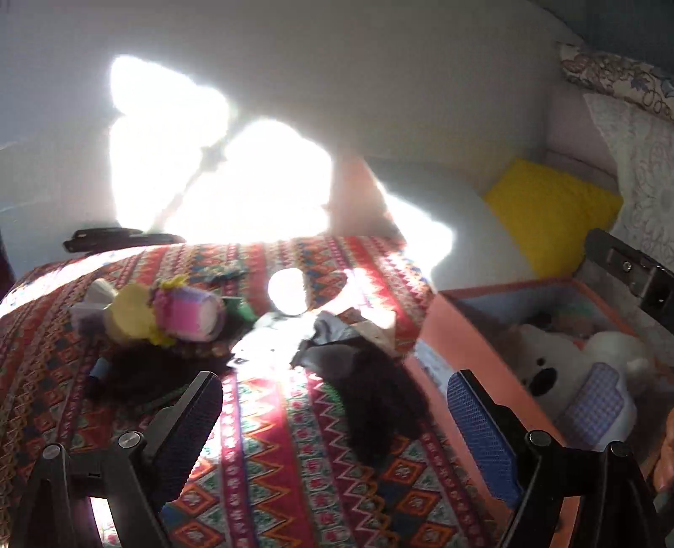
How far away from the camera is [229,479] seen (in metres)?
0.175

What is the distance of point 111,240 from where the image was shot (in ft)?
1.323

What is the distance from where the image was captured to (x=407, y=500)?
6.95 inches

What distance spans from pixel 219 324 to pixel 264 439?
0.137 metres

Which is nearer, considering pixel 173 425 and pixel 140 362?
pixel 173 425

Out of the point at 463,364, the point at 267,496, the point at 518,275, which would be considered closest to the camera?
the point at 267,496

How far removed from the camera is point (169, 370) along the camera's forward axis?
0.256 metres

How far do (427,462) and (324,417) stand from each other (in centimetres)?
11.7

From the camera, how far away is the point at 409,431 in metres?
0.239

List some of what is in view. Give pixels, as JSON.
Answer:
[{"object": "orange box", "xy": [455, 337]}, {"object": "white plush bear", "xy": [548, 367]}]

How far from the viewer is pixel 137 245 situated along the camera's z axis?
44.2cm

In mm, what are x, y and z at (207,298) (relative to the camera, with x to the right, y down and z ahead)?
(-139, 20, 263)

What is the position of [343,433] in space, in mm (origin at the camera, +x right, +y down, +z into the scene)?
(7, 150, 231)

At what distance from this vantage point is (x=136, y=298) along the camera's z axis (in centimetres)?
26.7

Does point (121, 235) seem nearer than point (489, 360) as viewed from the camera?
No

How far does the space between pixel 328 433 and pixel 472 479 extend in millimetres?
162

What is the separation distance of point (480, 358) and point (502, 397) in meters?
0.045

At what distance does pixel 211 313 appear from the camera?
0.268 m
